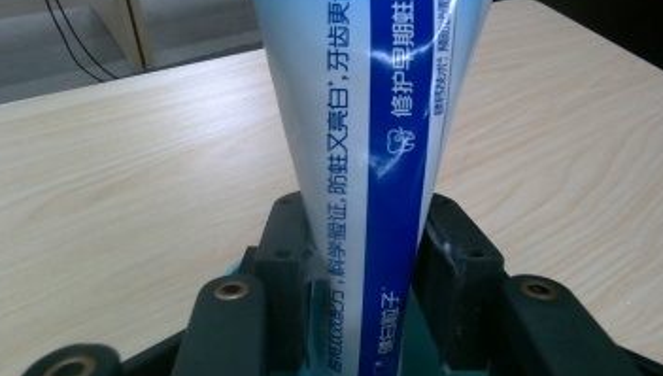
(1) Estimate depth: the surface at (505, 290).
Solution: The camera is 7.2 cm from the surface at (505, 290).
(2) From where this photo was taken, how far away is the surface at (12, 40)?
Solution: Somewhere near 141.5 cm.
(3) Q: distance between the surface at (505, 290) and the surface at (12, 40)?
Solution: It comes to 184.7 cm.
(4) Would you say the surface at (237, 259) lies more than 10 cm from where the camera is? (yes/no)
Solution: yes
